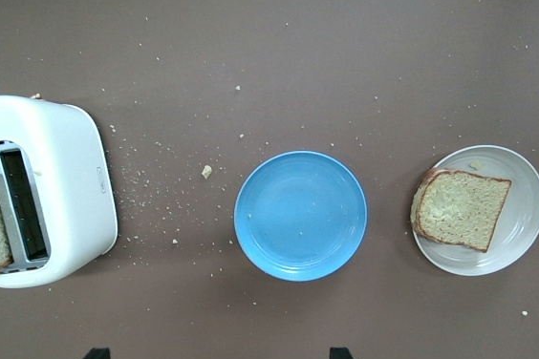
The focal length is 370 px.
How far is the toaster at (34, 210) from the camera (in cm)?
41.2
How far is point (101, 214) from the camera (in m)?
0.52
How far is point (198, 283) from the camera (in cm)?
59.8
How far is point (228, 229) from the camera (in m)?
0.58
